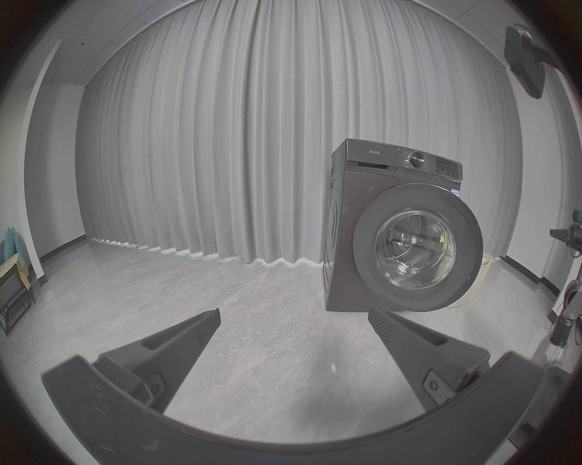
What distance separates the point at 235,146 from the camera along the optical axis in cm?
99.3

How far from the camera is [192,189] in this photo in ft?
3.72

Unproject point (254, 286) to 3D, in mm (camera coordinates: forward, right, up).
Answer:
(1001, -240, -360)

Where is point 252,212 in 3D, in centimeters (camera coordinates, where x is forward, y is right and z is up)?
(119.1, -29.3, 15.1)

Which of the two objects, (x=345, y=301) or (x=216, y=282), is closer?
(x=345, y=301)

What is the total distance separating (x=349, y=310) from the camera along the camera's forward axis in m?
0.76

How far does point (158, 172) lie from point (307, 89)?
1376 mm

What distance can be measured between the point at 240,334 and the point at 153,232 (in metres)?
1.40

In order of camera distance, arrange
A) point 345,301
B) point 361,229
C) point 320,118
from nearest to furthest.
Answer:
point 361,229 → point 345,301 → point 320,118

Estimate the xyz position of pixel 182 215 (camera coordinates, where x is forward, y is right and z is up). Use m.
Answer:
(1.203, -0.932, 0.144)

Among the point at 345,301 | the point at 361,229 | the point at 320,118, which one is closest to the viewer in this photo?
the point at 361,229

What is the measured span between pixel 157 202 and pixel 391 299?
184.3cm

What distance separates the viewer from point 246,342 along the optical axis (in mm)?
608

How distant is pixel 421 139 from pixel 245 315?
1.67 meters

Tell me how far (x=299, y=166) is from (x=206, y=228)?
0.90m

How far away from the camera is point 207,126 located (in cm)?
96.3

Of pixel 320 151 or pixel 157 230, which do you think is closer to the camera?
pixel 320 151

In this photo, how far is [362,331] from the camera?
65.9 cm

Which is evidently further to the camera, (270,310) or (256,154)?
(256,154)

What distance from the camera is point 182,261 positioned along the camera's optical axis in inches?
48.83

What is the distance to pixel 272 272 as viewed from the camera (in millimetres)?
1170

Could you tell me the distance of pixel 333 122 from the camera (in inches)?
36.30

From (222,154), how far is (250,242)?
0.71 meters
